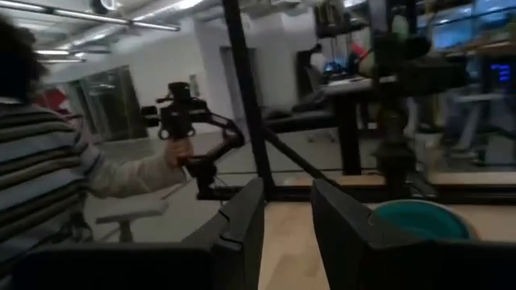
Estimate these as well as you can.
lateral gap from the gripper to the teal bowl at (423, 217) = Right by 26.6 cm
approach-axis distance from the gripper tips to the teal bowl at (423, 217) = 27.2 cm
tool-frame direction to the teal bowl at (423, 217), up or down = Down
